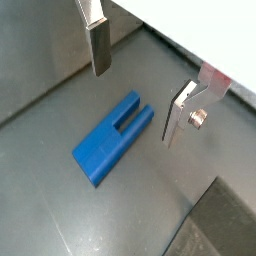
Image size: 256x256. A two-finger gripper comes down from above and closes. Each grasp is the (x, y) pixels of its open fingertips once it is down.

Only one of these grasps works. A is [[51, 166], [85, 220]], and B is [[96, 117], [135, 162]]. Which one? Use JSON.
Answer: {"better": "B", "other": "misses"}

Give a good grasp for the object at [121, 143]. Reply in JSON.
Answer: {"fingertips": [[100, 117], [134, 158]]}

